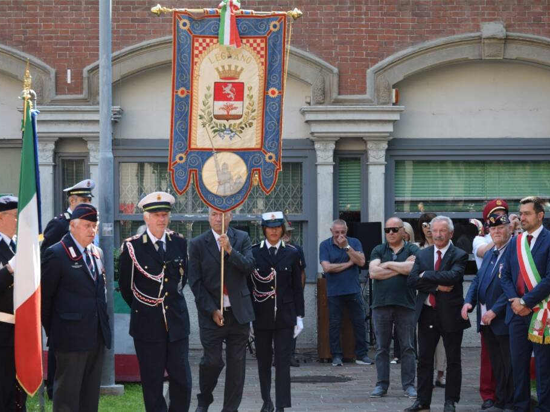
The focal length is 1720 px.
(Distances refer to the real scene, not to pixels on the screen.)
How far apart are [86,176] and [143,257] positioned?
11.3 meters

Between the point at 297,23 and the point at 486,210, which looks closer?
the point at 486,210

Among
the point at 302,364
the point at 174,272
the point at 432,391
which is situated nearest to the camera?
the point at 174,272

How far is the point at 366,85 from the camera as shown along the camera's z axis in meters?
25.6

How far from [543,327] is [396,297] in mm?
3369

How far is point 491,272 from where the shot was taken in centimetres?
1694

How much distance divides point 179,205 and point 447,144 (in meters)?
4.21

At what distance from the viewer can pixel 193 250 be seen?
1662 cm

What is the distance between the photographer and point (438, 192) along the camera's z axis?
26.5 meters

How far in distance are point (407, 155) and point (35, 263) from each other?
14.0 meters

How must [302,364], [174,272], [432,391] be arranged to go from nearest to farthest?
[174,272]
[432,391]
[302,364]

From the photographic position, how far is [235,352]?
16377 mm

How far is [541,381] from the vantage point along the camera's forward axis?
15.6m

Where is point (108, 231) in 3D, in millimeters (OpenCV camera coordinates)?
(-1683, 256, 17320)

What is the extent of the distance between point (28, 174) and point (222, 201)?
3257 mm

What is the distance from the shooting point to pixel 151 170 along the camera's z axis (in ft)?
86.3

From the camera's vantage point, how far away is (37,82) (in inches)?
1004

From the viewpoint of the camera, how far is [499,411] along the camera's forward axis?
1709cm

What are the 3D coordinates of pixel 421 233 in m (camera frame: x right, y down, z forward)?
(1.97, 0.38, 23.18)

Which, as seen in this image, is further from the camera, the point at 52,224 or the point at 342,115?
the point at 342,115

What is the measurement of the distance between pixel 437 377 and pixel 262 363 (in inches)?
147

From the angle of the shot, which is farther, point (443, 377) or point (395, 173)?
point (395, 173)

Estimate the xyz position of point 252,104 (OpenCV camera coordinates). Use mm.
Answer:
(-217, -989, 16634)
